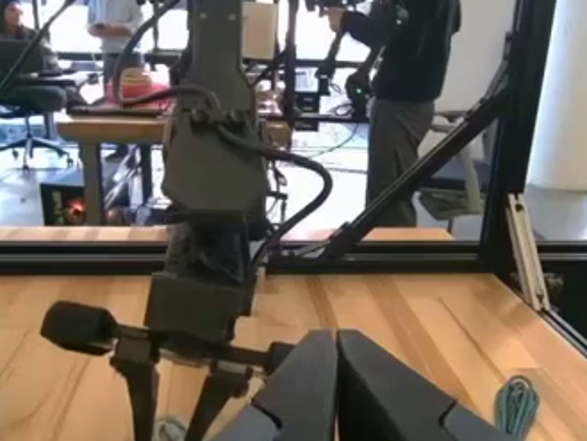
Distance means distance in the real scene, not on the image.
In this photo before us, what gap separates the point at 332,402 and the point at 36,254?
732 millimetres

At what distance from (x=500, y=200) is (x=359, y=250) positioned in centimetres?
18.6

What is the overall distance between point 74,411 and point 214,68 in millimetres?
286

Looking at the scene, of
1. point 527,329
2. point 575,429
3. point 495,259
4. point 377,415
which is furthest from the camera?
point 495,259

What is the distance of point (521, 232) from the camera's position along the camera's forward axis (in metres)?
0.70

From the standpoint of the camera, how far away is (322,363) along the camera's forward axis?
0.09 m

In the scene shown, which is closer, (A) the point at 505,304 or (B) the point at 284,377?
(B) the point at 284,377

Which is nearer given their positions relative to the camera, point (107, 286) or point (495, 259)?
point (107, 286)

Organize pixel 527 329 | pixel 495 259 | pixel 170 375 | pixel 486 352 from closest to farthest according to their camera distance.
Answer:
1. pixel 170 375
2. pixel 486 352
3. pixel 527 329
4. pixel 495 259

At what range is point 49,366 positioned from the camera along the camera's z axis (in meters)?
0.50

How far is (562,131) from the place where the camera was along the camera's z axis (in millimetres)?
3813

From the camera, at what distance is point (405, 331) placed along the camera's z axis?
1.950 ft

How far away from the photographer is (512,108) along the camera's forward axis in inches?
27.18

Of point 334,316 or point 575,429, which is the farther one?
point 334,316

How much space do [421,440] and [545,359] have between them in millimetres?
546

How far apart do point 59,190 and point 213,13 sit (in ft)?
7.41

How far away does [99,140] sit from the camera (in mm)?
1869

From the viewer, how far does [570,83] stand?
373.4 centimetres

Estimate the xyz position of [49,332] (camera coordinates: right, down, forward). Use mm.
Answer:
(-157, 72, 364)

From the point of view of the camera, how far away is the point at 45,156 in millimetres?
4291

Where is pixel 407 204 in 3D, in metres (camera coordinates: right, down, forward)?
(0.159, -0.021, 0.816)

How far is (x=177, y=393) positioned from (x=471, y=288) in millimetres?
393

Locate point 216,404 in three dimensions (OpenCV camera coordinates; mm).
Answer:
(-51, 122, 375)
